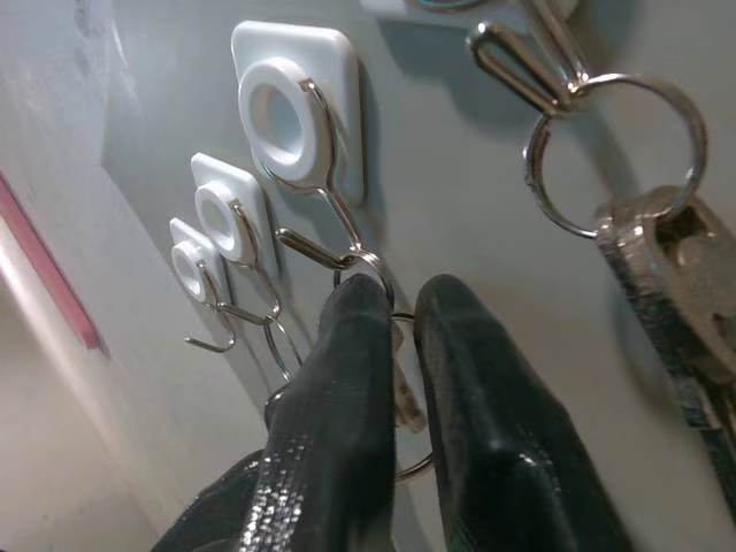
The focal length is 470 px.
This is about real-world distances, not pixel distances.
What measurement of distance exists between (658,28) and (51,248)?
657 millimetres

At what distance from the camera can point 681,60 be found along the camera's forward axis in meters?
0.064

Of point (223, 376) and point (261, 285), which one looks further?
point (223, 376)

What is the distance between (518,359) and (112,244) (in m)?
0.330

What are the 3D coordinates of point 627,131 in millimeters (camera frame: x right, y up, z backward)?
(40, 21, -71)

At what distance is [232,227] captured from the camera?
0.529ft

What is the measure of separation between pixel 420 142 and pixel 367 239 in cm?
3.4

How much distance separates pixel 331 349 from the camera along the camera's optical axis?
0.071 m

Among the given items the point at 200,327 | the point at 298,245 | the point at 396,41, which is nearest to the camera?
the point at 396,41

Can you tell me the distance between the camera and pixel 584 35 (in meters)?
0.070

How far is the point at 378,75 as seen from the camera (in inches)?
3.86

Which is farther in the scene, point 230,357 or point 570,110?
point 230,357

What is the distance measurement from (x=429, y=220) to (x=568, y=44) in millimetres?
47

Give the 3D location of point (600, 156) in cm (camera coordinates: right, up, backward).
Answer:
(3.8, 1.8, -7.6)

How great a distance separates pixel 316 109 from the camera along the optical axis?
0.106 meters

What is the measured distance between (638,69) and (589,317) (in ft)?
0.142

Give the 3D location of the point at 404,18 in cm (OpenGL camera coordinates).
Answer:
(0.6, 4.6, -8.5)

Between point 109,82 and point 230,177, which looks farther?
point 109,82

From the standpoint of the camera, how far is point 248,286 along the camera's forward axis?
0.192 metres

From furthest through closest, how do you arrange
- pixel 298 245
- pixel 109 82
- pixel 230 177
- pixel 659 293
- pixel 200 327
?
pixel 200 327 → pixel 109 82 → pixel 230 177 → pixel 298 245 → pixel 659 293

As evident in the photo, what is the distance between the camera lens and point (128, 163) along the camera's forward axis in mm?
237

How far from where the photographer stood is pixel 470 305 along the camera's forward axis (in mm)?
85

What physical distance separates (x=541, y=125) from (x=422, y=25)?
0.031 meters
